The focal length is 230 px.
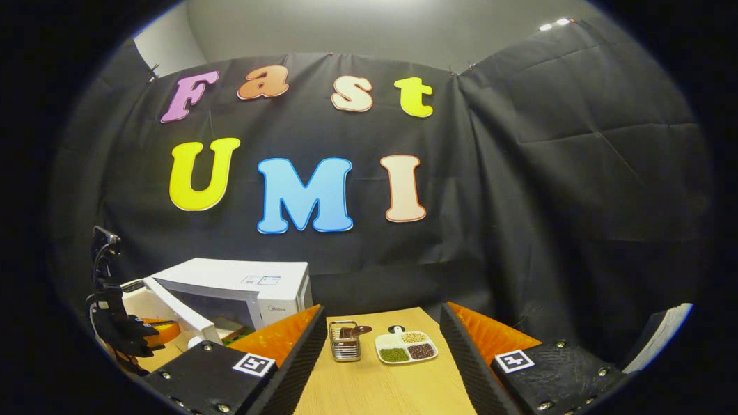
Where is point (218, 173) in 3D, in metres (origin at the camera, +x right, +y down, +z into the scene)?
(-0.557, -0.146, 0.687)

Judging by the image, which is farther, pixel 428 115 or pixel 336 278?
pixel 428 115

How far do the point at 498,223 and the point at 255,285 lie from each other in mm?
837

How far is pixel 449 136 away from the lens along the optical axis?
937 millimetres

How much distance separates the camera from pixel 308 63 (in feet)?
2.78

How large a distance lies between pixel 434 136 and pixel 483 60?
63.2 centimetres

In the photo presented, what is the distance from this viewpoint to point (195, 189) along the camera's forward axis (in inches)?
25.93

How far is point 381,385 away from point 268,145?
899 millimetres

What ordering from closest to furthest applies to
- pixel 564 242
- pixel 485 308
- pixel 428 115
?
pixel 564 242, pixel 485 308, pixel 428 115

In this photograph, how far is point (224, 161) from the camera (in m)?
0.70

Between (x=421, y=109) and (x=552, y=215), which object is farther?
(x=421, y=109)

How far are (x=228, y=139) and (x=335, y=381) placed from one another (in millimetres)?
935

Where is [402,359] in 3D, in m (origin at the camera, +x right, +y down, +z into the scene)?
(0.070, 0.389, 0.392)

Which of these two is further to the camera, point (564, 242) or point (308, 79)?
point (308, 79)

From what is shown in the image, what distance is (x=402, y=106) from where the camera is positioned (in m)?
0.91

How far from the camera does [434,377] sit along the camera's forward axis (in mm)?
320

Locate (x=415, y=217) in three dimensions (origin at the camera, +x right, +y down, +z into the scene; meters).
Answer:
(0.181, 0.044, 0.848)

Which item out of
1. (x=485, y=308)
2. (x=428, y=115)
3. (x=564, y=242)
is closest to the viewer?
(x=564, y=242)

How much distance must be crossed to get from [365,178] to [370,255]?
32.3cm

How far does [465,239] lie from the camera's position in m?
0.85

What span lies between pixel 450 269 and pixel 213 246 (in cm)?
92.1

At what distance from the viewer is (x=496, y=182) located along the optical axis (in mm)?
809

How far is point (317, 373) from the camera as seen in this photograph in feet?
1.14
